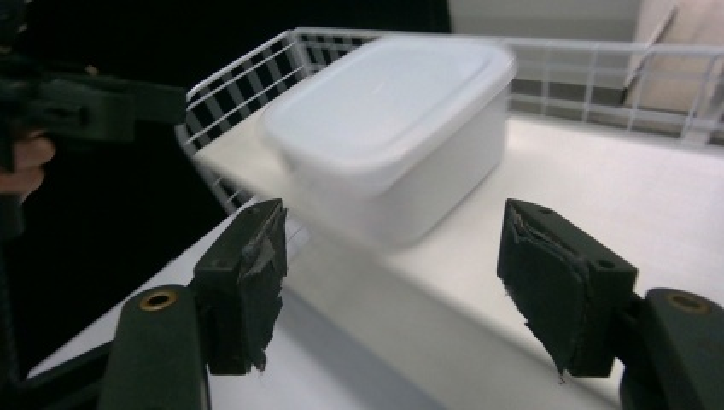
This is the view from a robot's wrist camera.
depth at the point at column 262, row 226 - 87 mm
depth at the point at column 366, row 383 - 356 mm
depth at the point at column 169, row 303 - 67 mm
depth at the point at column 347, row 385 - 360 mm
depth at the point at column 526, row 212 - 87 mm
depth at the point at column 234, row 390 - 387 mm
